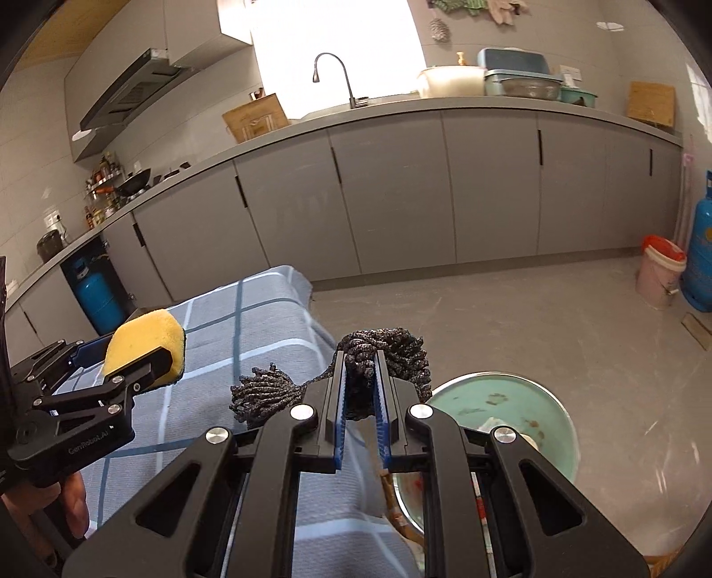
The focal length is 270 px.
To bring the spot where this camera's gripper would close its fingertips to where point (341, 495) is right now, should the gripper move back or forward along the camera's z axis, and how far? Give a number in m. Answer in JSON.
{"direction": "forward", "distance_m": 0.027}

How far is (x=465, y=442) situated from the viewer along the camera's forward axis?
0.07 meters

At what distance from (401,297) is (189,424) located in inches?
40.12

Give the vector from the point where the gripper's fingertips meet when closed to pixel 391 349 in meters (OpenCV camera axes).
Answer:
(0.016, -0.009, 0.003)

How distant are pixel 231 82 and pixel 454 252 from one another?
165.3 centimetres

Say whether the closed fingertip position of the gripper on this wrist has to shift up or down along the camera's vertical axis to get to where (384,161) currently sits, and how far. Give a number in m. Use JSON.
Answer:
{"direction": "up", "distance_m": 0.526}

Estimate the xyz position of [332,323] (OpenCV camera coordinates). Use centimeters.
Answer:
(-9.8, 12.7, 113.2)

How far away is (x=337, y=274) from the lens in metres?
1.25

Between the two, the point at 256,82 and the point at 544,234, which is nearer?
the point at 544,234

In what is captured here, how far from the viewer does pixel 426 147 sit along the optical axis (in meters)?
0.89

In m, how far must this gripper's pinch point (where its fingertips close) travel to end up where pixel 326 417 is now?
0.05

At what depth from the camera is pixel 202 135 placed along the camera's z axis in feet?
4.60

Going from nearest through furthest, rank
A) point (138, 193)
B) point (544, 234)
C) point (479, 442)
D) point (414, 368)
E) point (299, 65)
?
point (479, 442)
point (414, 368)
point (544, 234)
point (299, 65)
point (138, 193)

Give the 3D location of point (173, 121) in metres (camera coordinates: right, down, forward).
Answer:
(-1.298, -1.211, 1.337)

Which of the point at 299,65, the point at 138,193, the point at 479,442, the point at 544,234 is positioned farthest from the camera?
the point at 138,193

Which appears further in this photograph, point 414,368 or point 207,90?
point 207,90

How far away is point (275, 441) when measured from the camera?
0.06m

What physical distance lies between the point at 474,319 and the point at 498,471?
99.5 cm

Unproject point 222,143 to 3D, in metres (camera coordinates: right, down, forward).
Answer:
(-0.865, -0.964, 1.436)

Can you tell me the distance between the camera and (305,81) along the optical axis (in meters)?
1.21

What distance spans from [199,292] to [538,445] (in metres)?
1.64

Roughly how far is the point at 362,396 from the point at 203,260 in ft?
4.70

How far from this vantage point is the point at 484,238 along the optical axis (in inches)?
41.85

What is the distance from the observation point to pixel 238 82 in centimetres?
120.6

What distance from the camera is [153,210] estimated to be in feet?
3.73

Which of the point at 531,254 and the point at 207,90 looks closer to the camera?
the point at 531,254

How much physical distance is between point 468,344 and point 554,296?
0.47m
